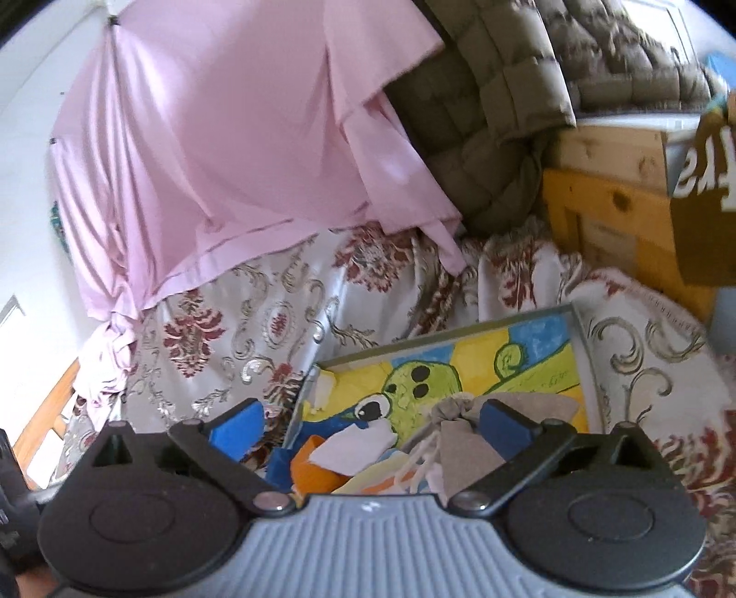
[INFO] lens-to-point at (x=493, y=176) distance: 47.0 cm
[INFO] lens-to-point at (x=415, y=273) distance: 52.2 cm
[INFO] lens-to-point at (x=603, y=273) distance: 31.6 cm
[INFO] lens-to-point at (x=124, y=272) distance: 80.9 cm
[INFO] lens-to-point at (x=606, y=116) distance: 31.5 cm
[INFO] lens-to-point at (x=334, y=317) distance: 49.7 cm
